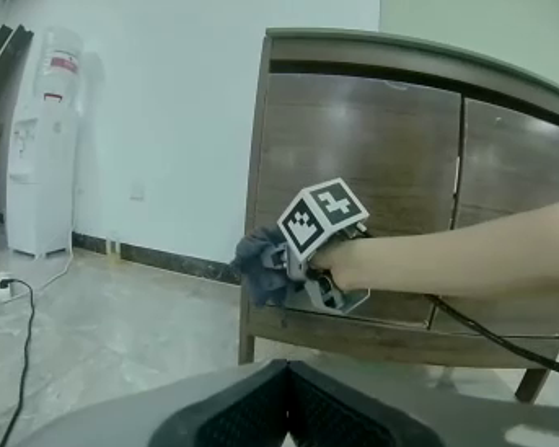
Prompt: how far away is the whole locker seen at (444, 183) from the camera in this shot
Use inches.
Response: Somewhere near 15.2 inches.

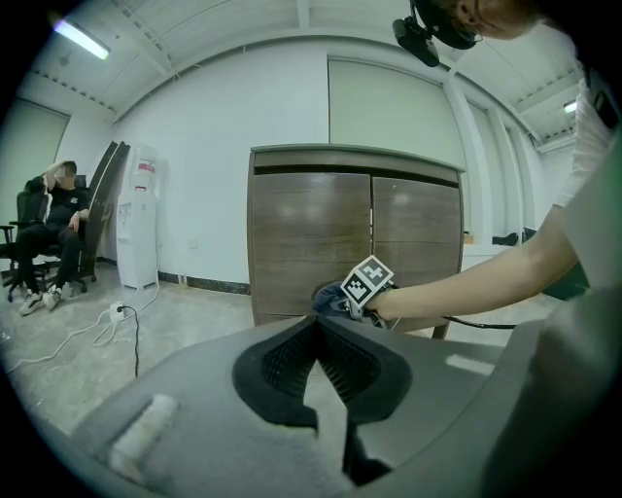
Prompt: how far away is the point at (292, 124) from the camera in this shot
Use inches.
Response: Somewhere near 34.9 inches.

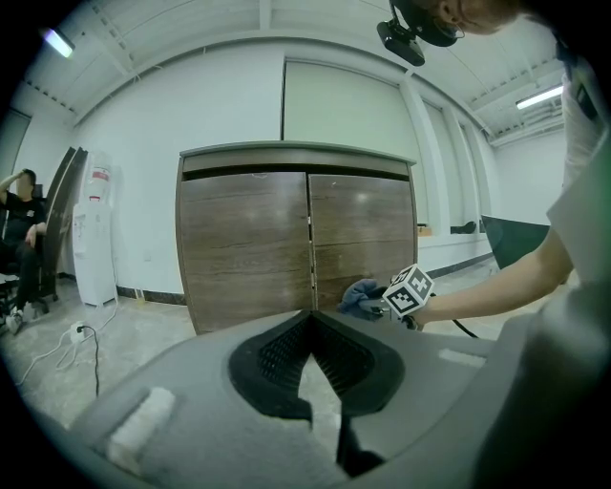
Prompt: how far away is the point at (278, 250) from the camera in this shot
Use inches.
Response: Somewhere near 14.6 inches.

